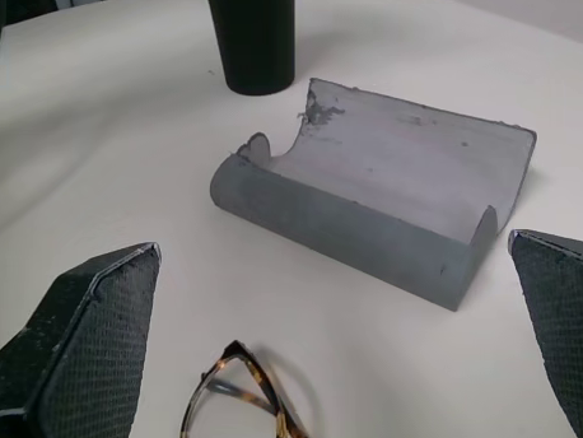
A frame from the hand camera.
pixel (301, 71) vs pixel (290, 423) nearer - pixel (290, 423)
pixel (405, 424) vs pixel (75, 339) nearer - pixel (75, 339)
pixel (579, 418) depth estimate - 0.08 m
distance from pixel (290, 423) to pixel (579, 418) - 0.14 m
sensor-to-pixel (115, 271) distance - 0.08 m
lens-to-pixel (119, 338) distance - 0.08 m
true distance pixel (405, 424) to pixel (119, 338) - 0.15 m
